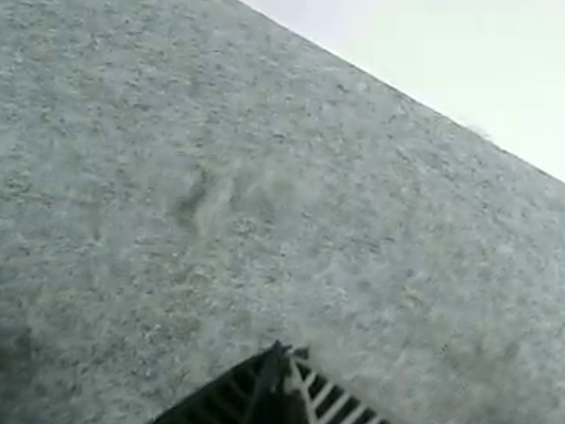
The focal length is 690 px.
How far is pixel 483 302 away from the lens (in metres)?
0.323

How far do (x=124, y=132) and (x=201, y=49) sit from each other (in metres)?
0.096

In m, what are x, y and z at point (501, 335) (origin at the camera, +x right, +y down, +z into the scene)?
(0.101, 0.057, 0.310)

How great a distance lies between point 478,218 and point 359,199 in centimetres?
7.6

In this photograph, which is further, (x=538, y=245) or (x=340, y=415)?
(x=538, y=245)

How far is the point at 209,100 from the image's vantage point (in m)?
0.360

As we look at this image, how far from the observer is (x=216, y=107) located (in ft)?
1.169

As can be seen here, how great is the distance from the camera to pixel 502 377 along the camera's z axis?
0.952 feet

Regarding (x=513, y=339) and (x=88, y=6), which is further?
(x=88, y=6)

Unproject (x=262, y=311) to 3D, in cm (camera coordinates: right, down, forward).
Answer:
(-0.8, 3.9, 26.7)

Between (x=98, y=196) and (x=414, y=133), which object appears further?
(x=414, y=133)

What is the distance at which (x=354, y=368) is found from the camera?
263 mm

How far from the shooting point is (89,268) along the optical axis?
0.253 metres

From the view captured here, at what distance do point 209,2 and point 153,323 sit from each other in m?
0.251

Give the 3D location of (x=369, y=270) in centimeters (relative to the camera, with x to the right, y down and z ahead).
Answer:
(3.9, 2.6, 30.9)

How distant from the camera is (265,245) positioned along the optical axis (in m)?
0.295

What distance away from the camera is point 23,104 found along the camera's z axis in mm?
304

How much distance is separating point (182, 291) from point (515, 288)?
0.175 m

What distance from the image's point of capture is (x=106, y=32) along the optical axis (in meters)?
0.368

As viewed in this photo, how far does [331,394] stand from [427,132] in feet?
1.068

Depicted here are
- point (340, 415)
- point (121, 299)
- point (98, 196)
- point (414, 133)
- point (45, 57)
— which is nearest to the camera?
point (340, 415)

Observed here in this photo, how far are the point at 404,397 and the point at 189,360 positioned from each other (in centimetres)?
8.6

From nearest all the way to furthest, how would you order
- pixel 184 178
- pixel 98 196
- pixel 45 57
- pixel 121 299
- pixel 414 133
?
pixel 121 299 < pixel 98 196 < pixel 184 178 < pixel 45 57 < pixel 414 133
